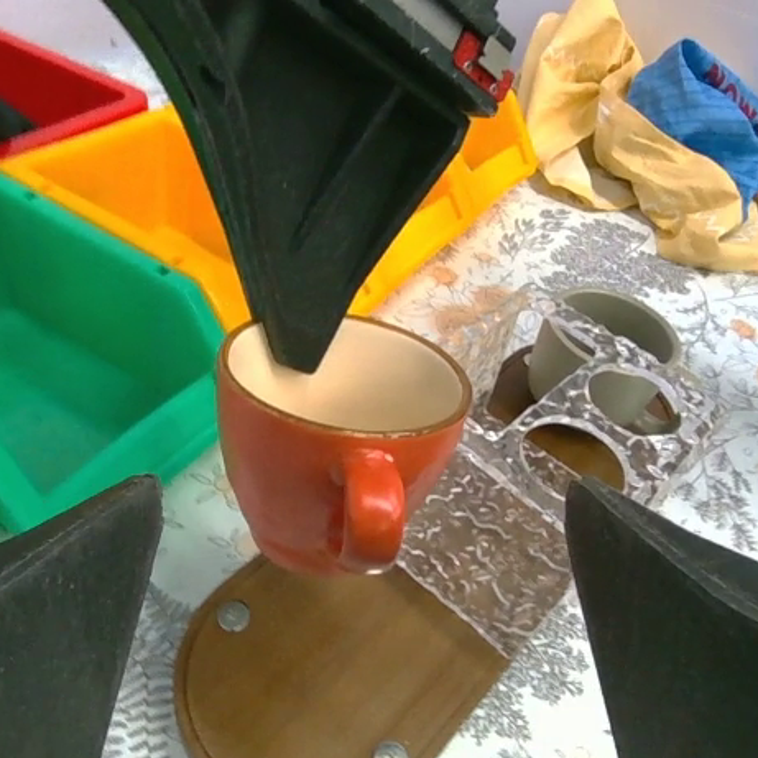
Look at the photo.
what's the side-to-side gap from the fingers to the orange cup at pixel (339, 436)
0.5 cm left.
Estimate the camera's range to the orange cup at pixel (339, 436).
15.2 cm.
